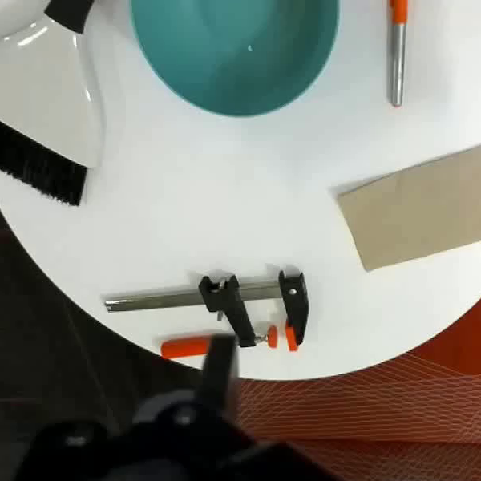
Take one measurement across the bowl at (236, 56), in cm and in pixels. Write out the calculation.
Real size: about 15.4 cm
Edges: (145, 58), (328, 58)
Size in pixels = 328 - 145 = 183 px
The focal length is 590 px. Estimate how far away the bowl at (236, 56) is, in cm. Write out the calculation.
Depth = focal length * real size / size in pixels = 590 * 15.4 / 183 = 49.7 cm
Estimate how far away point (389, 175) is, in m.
0.615
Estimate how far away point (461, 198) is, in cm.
62.4
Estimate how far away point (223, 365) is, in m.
0.137
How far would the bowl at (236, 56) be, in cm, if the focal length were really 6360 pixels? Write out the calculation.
Depth = focal length * real size / size in pixels = 6360 * 15.4 / 183 = 535.2 cm
